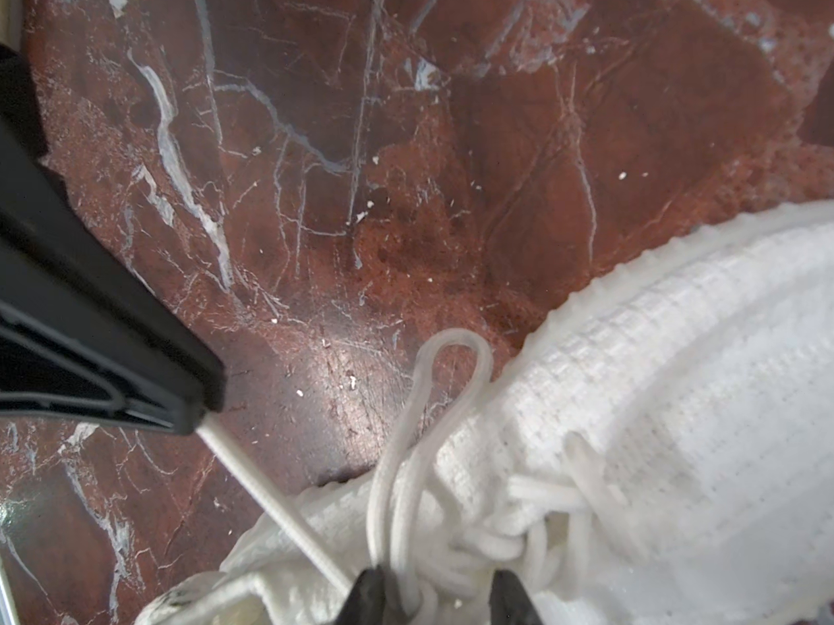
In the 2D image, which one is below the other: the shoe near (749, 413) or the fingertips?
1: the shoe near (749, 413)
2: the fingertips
2: the fingertips
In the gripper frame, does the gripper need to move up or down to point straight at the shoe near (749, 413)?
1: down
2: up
2: up
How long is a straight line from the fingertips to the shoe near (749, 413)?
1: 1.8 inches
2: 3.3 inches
2: 3.3 inches
